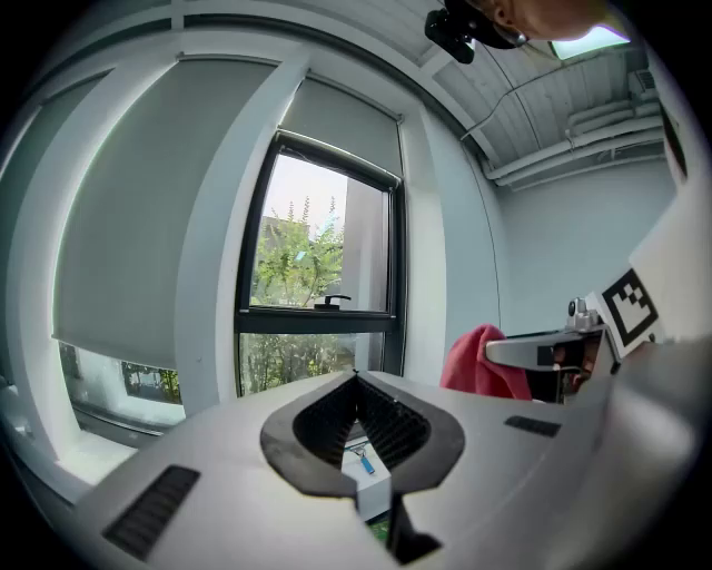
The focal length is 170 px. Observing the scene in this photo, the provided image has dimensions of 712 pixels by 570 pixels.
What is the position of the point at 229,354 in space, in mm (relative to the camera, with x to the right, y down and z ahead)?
(-369, 197, 408)

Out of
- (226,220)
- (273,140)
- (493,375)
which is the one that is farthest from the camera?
(273,140)

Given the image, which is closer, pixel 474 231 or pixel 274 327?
pixel 274 327

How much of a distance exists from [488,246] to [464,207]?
0.387 metres

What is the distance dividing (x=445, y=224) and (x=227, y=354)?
96.3 cm

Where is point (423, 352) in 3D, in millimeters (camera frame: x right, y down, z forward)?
(321, 305, 728)

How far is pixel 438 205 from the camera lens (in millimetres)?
708

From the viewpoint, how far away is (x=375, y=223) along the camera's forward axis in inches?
38.94

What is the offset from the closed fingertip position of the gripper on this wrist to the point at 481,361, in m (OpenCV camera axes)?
(0.138, 0.032, 0.048)

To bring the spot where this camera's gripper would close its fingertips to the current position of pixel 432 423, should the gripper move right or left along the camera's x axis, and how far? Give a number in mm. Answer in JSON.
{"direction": "right", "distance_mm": 21}

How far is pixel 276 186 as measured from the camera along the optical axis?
68.4 cm

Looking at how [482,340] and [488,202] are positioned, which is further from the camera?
[488,202]

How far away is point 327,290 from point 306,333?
0.244 m

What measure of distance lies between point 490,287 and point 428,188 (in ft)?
2.463

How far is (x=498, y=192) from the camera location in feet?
4.714

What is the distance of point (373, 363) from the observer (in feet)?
3.114

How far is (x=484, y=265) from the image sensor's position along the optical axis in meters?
0.914

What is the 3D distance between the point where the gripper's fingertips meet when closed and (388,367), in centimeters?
89.0

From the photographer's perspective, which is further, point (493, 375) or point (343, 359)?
point (343, 359)

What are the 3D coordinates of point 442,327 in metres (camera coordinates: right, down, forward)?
(0.372, 0.172, 0.659)

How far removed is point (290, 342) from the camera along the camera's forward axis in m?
0.743

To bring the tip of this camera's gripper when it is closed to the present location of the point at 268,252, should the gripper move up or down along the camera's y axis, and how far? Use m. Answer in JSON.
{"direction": "up", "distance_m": 0.207}

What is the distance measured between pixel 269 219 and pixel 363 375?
2.558 ft

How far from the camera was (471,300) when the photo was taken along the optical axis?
776 millimetres

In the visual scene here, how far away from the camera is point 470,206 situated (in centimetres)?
89.9

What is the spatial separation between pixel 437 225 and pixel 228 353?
94.6cm

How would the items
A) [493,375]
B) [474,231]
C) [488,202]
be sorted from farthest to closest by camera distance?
[488,202], [474,231], [493,375]
